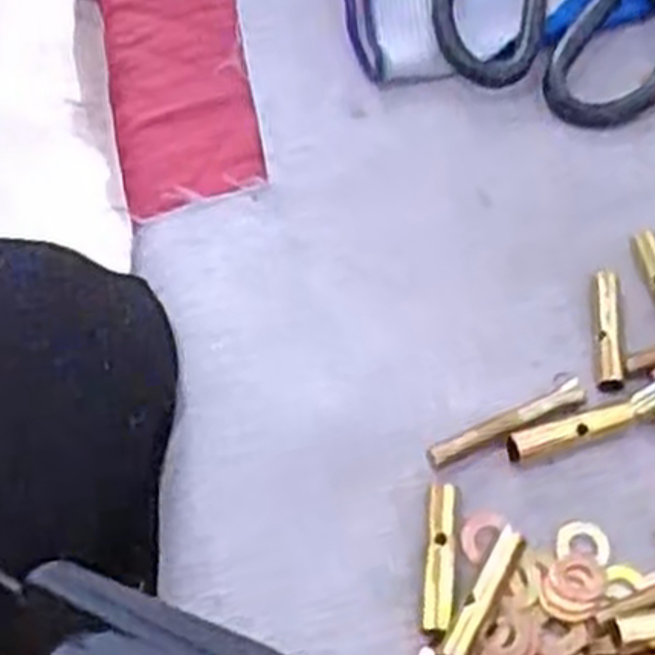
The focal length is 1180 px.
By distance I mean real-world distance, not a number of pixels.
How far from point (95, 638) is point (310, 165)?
206 mm

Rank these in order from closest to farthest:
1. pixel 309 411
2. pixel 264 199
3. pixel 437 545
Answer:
pixel 437 545 → pixel 309 411 → pixel 264 199

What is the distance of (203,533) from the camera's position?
1.174ft

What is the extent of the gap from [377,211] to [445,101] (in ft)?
0.183

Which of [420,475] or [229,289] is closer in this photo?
[420,475]

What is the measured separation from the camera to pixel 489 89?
442 mm

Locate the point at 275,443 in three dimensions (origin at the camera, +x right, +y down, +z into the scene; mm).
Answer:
(-16, 36, 371)

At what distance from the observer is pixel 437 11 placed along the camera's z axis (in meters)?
0.455

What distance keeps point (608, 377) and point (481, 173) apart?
98 millimetres

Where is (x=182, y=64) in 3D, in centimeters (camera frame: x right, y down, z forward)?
(-5.5, -10.1, 45.9)

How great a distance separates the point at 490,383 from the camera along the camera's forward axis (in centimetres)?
38.2

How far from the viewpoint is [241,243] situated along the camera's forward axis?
1.348ft

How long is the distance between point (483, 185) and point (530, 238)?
1.10 inches

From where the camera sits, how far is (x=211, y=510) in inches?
14.25

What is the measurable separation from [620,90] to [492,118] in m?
0.050

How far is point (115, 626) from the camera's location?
0.284 m

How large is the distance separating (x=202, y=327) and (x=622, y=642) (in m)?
0.167

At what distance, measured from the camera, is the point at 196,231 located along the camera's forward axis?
1.355 ft

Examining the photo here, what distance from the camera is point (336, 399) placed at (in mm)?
379

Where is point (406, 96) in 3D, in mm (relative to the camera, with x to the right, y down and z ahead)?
(30, -87, 448)

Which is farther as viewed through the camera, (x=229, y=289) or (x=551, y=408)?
(x=229, y=289)

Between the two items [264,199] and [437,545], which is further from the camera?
[264,199]

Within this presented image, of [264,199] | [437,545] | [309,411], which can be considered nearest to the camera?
[437,545]
